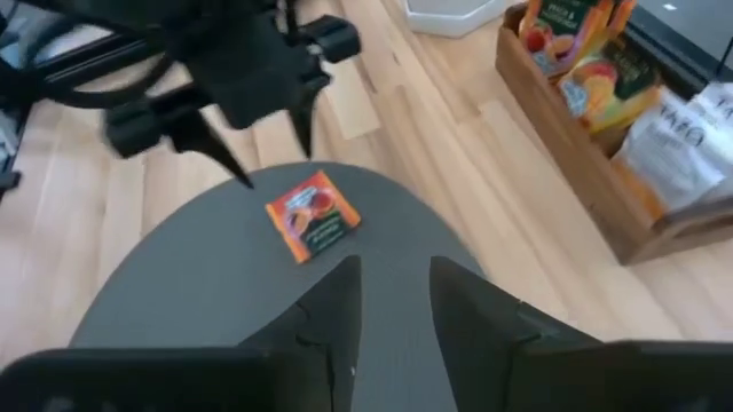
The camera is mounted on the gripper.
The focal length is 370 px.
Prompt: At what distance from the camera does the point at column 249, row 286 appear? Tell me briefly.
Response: The point at column 249, row 286 sits 0.32 meters from the camera.

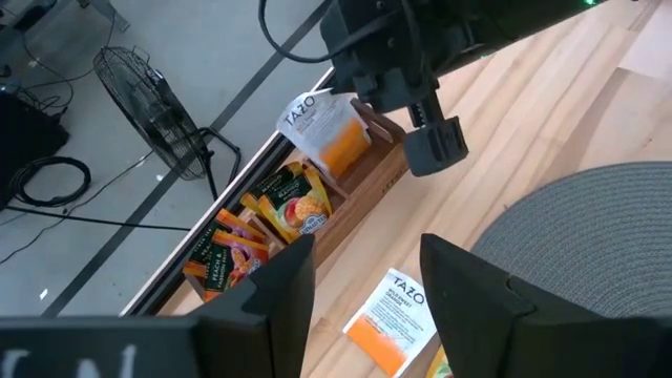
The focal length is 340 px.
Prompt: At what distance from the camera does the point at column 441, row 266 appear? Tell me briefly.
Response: The point at column 441, row 266 sits 0.09 meters from the camera.

